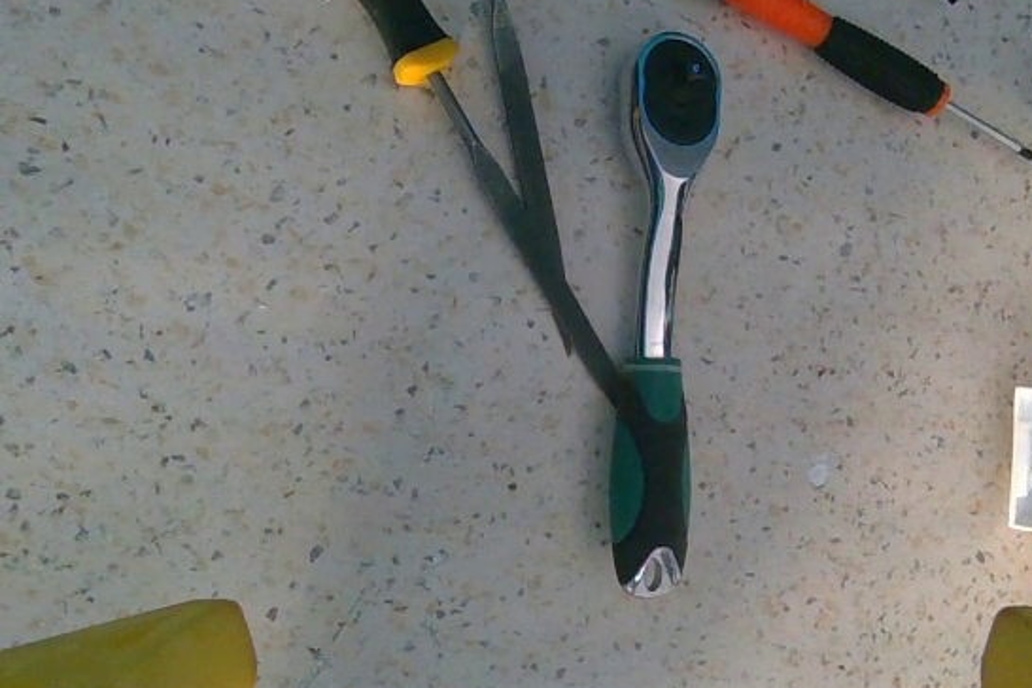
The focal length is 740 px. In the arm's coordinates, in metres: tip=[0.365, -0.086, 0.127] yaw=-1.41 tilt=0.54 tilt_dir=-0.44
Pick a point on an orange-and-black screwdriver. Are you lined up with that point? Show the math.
Orange-and-black screwdriver: at (813, 21)
Where the gripper would land: (485, 486)
Offset right in the picture ≈ 0.093 m
Offset up in the picture ≈ 0.132 m
Picture right, in the arm's axes = (cos(yaw), sin(yaw)) = (cos(-1.41), sin(-1.41)) = (0.160, -0.987)
Picture up, in the arm's axes = (-sin(yaw), cos(yaw)) = (0.987, 0.160)
Move = offset right × picture right + offset up × picture up = 0.093 × (0.160, -0.987) + 0.132 × (0.987, 0.160) = (0.145, -0.071) m
Target = tip + move = (0.365, -0.086) + (0.145, -0.071) = (0.510, -0.157) m
Distance to move = √(0.145² + (-0.071)²) = 0.161 m
Lined up (within 0.02 m)? 0.161 ≥ 0.02, so no
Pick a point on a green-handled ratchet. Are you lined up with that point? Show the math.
Green-handled ratchet: at (656, 320)
Where the gripper would land: (485, 486)
Offset right in the picture ≈ 0.047 m
Offset up in the picture ≈ 0.046 m
Picture right, in the arm's axes = (cos(yaw), sin(yaw)) = (cos(-1.41), sin(-1.41)) = (0.160, -0.987)
Picture up, in the arm's axes = (-sin(yaw), cos(yaw)) = (0.987, 0.160)
Move = offset right × picture right + offset up × picture up = 0.047 × (0.160, -0.987) + 0.046 × (0.987, 0.160) = (0.053, -0.039) m
Target = tip + move = (0.365, -0.086) + (0.053, -0.039) = (0.418, -0.125) m
Distance to move = √(0.053² + (-0.039)²) = 0.066 m
Lined up (within 0.02 m)? 0.066 ≥ 0.02, so no
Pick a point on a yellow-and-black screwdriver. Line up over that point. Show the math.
Yellow-and-black screwdriver: at (388, 8)
Where the gripper would land: (485, 486)
Offset right in the picture ≈ -0.025 m
Offset up in the picture ≈ 0.122 m
Picture right, in the arm's axes = (cos(yaw), sin(yaw)) = (cos(-1.41), sin(-1.41)) = (0.160, -0.987)
Picture up, in the arm's axes = (-sin(yaw), cos(yaw)) = (0.987, 0.160)
Move = offset right × picture right + offset up × picture up = -0.025 × (0.160, -0.987) + 0.122 × (0.987, 0.160) = (0.116, 0.044) m
Target = tip + move = (0.365, -0.086) + (0.116, 0.044) = (0.481, -0.042) m
Distance to move = √(0.116² + 0.044²) = 0.124 m
Lined up to begin with (within 0.02 m)? 0.124 ≥ 0.02, so no
